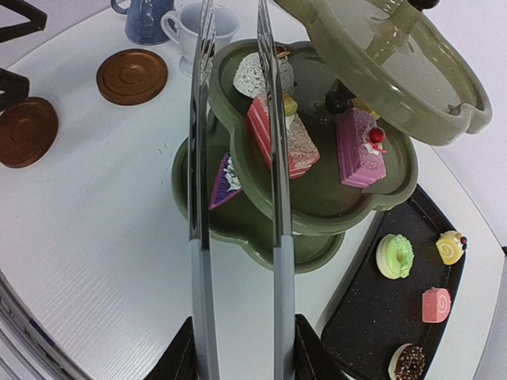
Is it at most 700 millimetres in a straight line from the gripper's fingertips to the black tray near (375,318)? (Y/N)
Y

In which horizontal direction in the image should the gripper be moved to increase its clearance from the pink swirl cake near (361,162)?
left

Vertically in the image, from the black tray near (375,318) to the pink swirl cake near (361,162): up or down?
up

